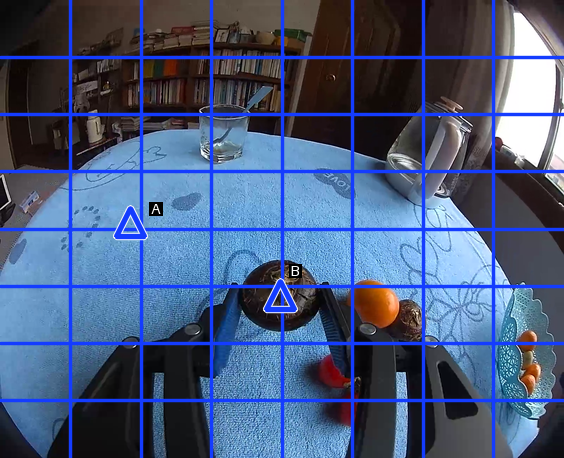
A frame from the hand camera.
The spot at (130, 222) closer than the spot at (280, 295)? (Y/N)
N
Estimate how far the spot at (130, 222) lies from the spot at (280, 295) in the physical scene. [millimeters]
171
